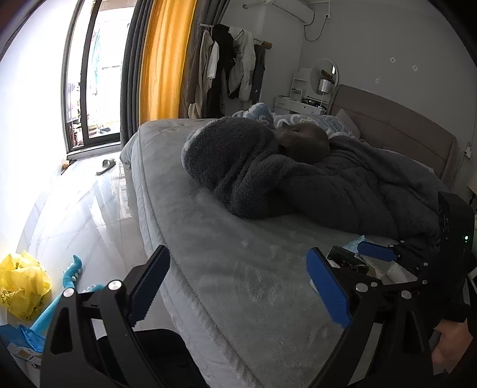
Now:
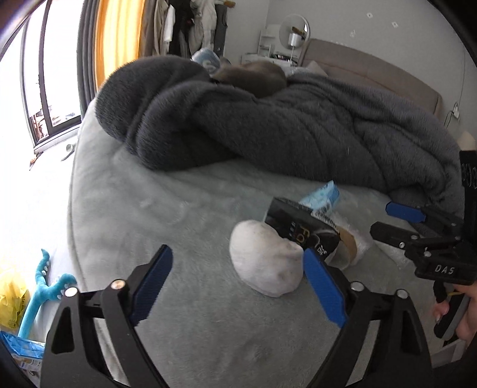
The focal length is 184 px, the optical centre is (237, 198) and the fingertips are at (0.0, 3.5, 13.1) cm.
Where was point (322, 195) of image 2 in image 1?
[357, 244]
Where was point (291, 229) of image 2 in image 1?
[342, 264]
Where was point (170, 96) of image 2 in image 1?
[267, 167]
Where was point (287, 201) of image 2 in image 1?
[340, 248]
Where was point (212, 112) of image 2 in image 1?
[294, 184]
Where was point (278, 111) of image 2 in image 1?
[330, 181]
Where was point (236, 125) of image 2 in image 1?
[308, 194]
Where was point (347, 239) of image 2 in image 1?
[371, 270]
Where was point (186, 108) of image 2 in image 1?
[278, 178]
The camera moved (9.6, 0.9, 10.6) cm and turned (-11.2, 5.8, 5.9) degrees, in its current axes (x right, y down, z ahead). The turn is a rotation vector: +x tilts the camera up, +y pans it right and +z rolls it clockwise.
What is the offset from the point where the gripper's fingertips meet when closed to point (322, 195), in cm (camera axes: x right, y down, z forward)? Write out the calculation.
Match in image 1: (357, 244)
Lens distortion: too large to triangulate
Depth by eye ≈ 19.2 cm
Right of the camera ≈ 9.6 cm
Down from the camera ≈ -0.3 cm
Offset = (right, down, depth) - fingertips = (9.6, -0.3, 19.2) - (0.0, 3.5, 13.1) = (9.6, -3.8, 6.1) cm
Between the fingers? no
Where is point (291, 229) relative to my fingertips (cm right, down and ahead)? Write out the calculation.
Match in image 1: (342, 264)
Lens distortion: too large to triangulate
Depth by eye ≈ 15.9 cm
Right of the camera ≈ 4.9 cm
Down from the camera ≈ 2.8 cm
Offset = (right, down, depth) - fingertips = (4.9, 2.8, 15.9) - (0.0, 3.5, 13.1) = (4.9, -0.7, 2.8) cm
Between the fingers? no
